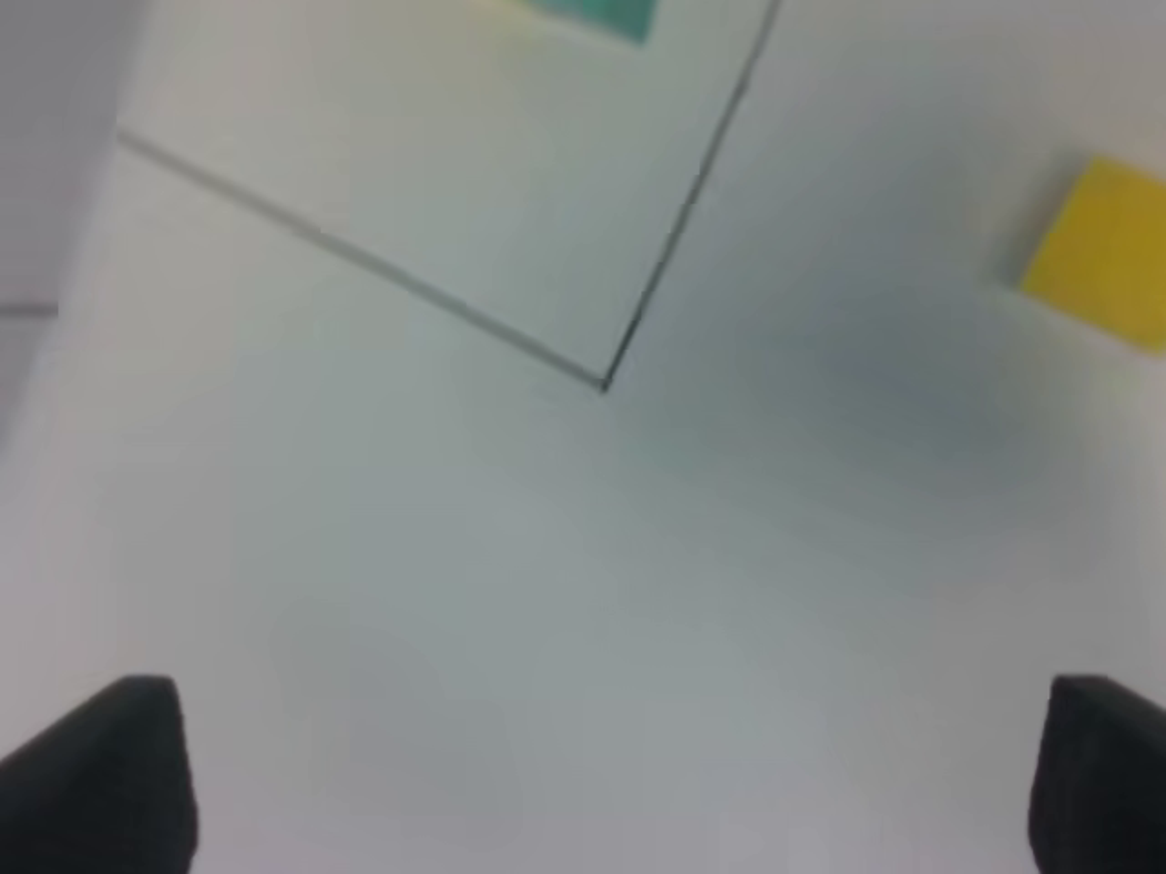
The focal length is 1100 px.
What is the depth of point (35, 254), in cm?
50.6
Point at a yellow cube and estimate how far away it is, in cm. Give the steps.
Pixel: (1103, 274)
Endpoints: (1089, 323), (1155, 177)
Size in pixels = sqrt((1155 - 1089)^2 + (323 - 177)^2) = 160 px
Actual size ≈ 4.5 cm
Distance from the camera = focal length * actual size / size in pixels = 1100 * 4.5 / 160 = 30.9 cm
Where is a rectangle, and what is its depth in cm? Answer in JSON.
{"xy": [605, 381], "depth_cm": 40.4}
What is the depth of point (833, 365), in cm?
36.4
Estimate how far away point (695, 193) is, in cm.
37.9
